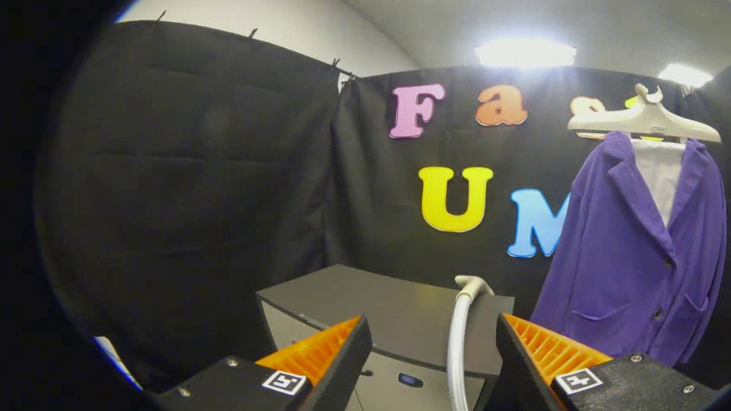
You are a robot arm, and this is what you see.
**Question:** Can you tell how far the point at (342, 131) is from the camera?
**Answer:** ~124.5 centimetres

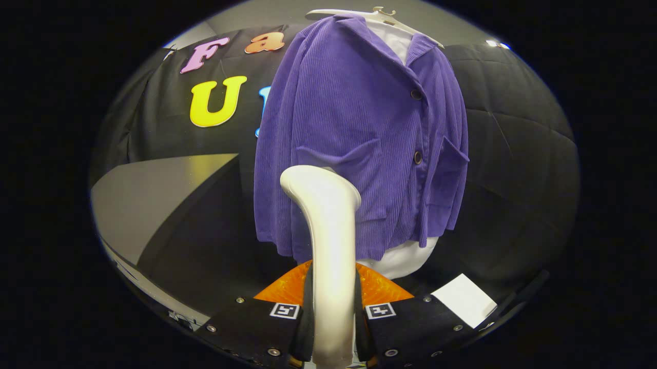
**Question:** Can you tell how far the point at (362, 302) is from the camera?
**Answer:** ~7.2 centimetres

